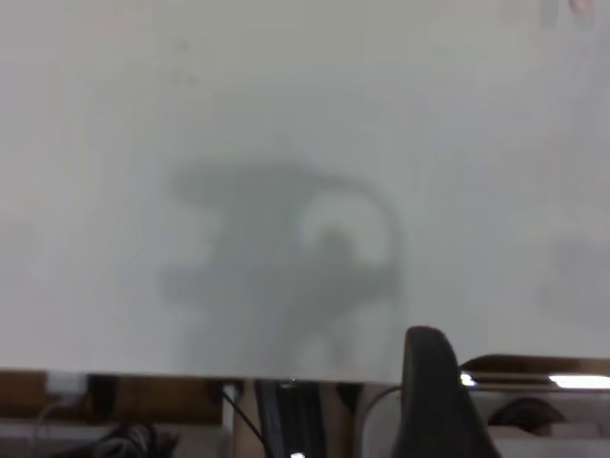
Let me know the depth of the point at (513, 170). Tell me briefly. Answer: The depth of the point at (513, 170) is 42.2cm.
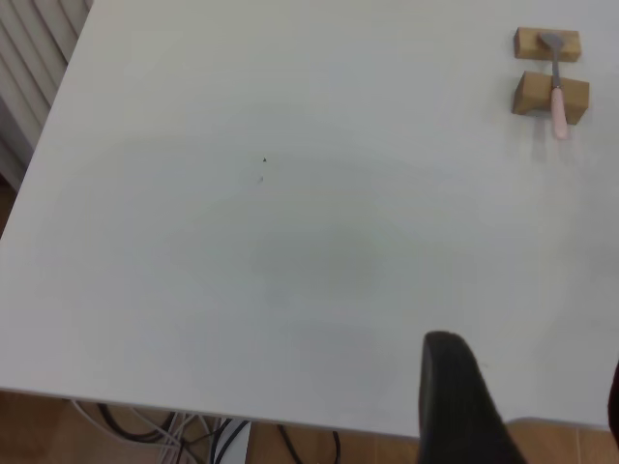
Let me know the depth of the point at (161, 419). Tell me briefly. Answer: The depth of the point at (161, 419) is 133.0cm.
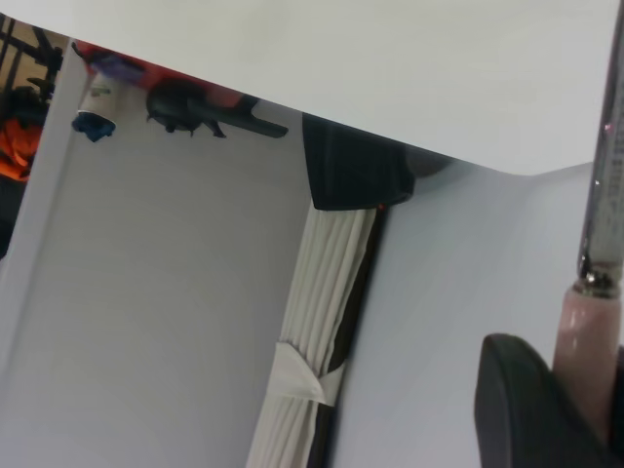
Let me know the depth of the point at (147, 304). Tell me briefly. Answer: The depth of the point at (147, 304) is 146.7cm.
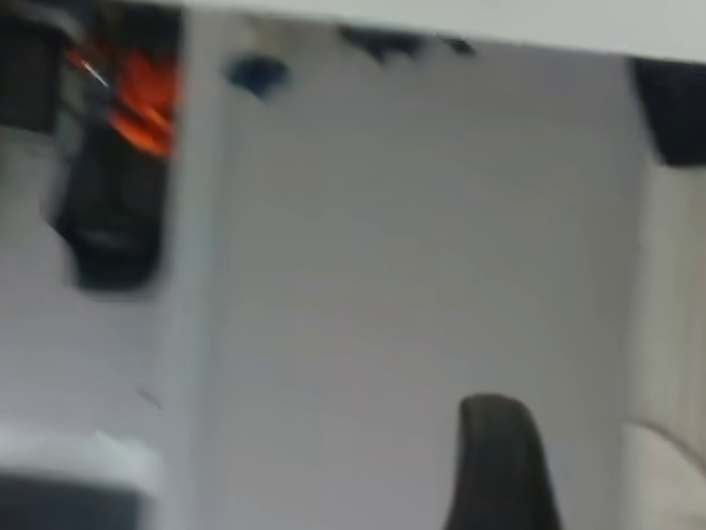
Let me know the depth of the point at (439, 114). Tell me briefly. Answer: The depth of the point at (439, 114) is 155.1cm.
